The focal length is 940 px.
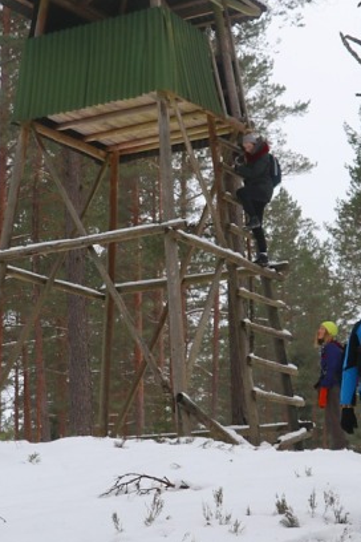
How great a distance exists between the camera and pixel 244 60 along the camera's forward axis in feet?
65.3

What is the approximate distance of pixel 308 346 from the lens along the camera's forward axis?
3509 cm

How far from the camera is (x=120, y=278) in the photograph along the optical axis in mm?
27754

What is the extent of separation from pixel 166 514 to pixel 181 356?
12.3 ft

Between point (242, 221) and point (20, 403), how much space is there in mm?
30550

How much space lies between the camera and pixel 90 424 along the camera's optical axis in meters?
15.6

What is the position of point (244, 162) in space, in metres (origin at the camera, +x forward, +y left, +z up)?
(12.37, -0.85, 1.42)

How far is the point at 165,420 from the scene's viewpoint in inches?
722

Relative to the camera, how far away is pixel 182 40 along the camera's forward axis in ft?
37.1

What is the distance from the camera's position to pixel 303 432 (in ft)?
39.2

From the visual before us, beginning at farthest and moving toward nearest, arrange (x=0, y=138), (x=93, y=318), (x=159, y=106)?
(x=93, y=318)
(x=0, y=138)
(x=159, y=106)

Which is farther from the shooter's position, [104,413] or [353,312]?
[353,312]

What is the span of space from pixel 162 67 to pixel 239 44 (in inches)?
351

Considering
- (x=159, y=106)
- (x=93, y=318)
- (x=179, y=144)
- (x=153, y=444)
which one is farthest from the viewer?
(x=93, y=318)

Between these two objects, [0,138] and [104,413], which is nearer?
[104,413]

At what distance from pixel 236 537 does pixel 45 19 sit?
814 cm

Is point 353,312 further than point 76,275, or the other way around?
point 353,312

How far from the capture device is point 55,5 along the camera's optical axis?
1235 cm

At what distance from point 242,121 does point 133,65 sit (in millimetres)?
1975

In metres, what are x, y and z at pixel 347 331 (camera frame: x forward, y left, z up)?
(33.71, -5.95, -2.15)

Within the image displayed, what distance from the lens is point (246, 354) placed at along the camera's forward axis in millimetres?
11834

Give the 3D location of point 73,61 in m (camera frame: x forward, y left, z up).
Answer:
(11.38, 1.29, 2.53)

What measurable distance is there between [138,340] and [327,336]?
7.06 ft
